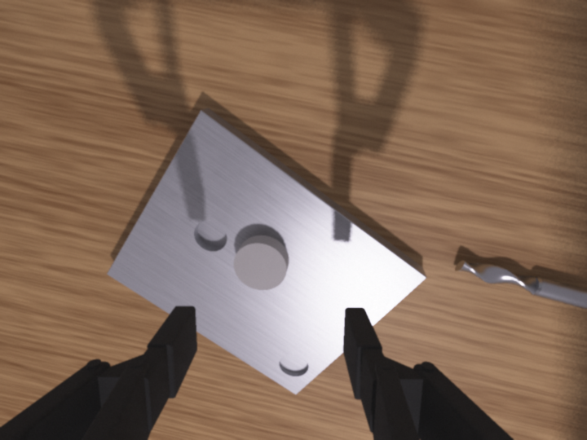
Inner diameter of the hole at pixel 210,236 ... 2 centimeters
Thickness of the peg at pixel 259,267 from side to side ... 3 centimeters
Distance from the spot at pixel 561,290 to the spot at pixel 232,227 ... 20 centimeters
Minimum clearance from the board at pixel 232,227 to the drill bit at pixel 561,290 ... 2 centimeters
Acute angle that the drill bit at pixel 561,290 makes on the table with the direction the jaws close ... 12 deg
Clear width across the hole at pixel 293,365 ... 2 centimeters
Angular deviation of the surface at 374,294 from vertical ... 90 deg
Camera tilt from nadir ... 24 deg
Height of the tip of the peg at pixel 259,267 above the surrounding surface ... 1 centimeter
